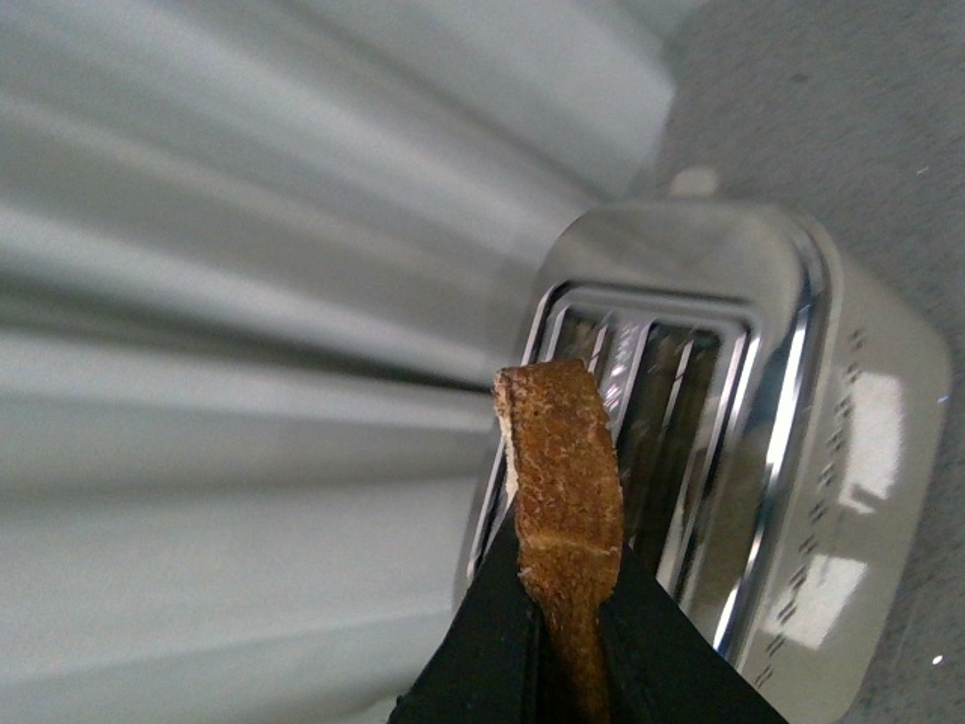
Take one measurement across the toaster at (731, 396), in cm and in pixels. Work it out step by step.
True size ≈ 23.4 cm
Edge pixels: (566, 231), (903, 568)
Size in the image = √((903 − 566)² + (568 − 231)²) = 477 px
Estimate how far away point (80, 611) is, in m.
0.295
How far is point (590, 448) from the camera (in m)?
0.081
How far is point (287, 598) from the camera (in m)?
0.360
